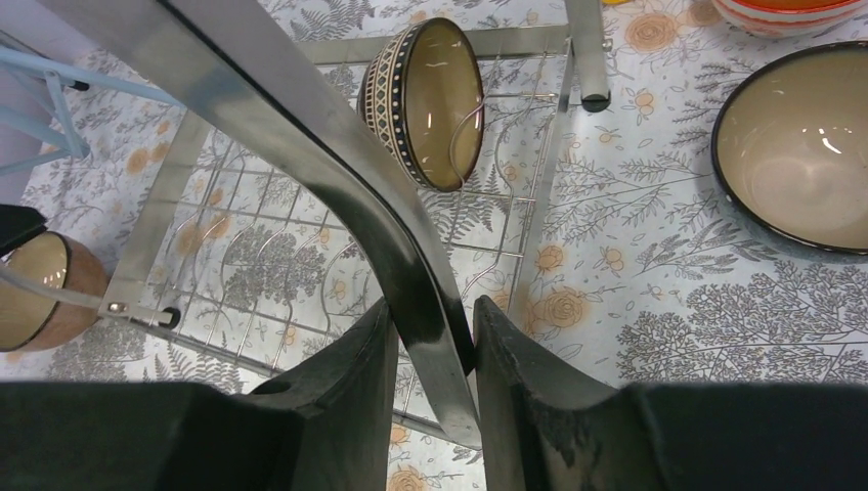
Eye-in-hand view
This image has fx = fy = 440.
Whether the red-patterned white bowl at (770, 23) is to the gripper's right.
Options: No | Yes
Yes
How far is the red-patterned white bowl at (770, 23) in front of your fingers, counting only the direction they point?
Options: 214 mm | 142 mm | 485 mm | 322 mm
214 mm
